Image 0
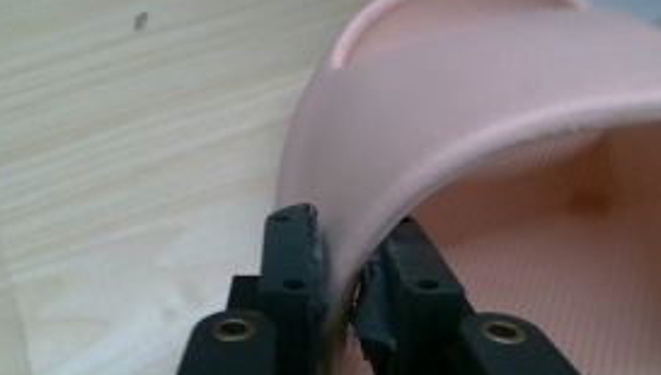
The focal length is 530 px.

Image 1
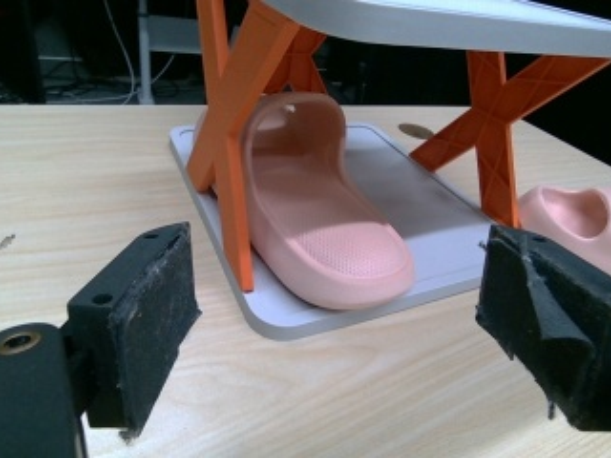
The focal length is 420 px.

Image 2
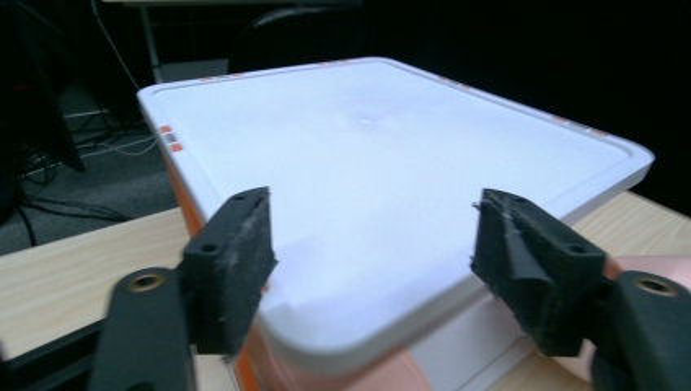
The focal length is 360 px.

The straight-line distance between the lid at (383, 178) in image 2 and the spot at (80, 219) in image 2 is 158 cm.
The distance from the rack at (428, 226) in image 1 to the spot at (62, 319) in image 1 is 26 cm.
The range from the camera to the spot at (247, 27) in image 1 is 19 cm.
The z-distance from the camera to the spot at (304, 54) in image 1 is 41 cm.
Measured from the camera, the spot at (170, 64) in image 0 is 22 cm away.
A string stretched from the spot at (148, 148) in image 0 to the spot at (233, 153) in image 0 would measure 3 cm.
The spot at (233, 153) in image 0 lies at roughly 19 cm from the camera.
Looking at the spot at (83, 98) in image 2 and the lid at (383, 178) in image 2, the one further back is the spot at (83, 98) in image 2.
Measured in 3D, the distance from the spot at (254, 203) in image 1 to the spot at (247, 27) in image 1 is 11 cm.
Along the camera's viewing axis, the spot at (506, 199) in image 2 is 9 cm out.
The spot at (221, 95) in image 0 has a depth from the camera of 21 cm.
